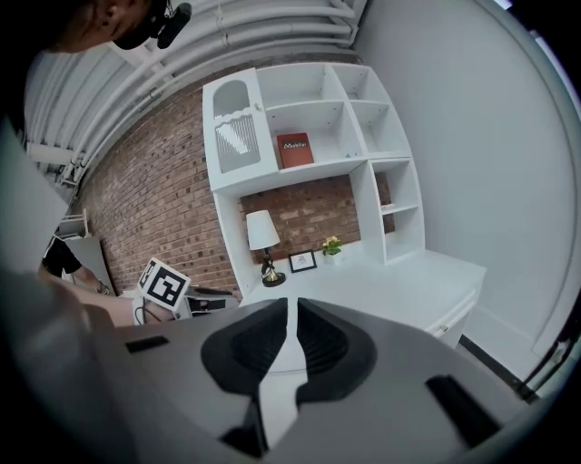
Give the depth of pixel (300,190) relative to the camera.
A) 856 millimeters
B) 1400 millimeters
A
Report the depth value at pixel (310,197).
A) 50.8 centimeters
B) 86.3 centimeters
B
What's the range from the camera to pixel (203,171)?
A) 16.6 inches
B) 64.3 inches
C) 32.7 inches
C
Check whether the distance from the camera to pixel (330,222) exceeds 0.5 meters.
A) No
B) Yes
B
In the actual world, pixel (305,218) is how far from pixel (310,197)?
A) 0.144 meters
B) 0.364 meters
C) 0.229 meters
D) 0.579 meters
A
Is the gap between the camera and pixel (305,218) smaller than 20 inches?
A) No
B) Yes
A
